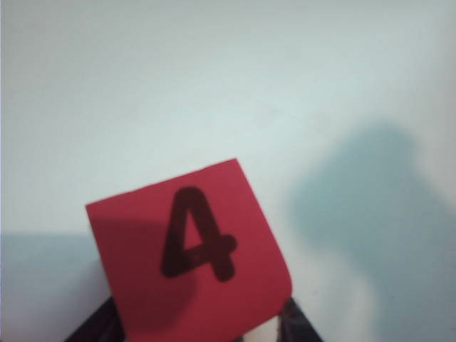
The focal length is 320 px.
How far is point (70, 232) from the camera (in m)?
0.139
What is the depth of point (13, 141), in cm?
15.0
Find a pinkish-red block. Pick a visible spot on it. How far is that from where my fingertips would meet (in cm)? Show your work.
Where the fingertips would meet: at (202, 301), depth: about 9.5 cm
Pinkish-red block: at (192, 249), depth: about 9.6 cm
Ahead = object depth - fingertip depth = 9.6 - 9.5 = 0.1 cm
Right of the fingertips: about -0.3 cm
Down from the fingertips: about -1.5 cm
Total distance = sqrt(ahead^2 + right^2 + down^2) = sqrt(0.1^2 + (-0.3)^2 + (-1.5)^2) = 1.5 cm
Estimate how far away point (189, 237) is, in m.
0.097
